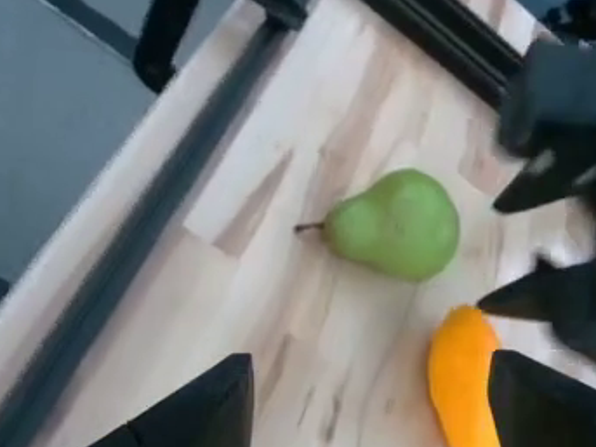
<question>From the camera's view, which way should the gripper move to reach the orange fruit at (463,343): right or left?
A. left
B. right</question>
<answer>B</answer>
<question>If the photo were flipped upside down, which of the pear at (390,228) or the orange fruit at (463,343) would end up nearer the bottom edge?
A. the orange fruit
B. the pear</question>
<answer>B</answer>
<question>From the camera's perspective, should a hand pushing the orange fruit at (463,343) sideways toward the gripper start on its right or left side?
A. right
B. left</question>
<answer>A</answer>
